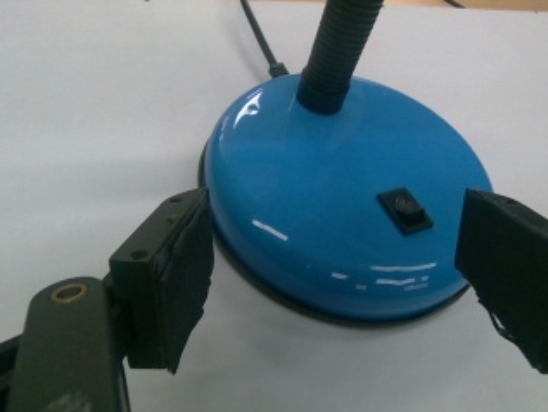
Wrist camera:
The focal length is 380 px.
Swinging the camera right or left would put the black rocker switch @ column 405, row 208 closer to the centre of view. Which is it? right
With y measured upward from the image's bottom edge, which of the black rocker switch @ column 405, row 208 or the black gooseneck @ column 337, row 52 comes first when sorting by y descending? the black gooseneck
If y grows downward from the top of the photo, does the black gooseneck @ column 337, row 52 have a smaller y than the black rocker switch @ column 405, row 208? yes
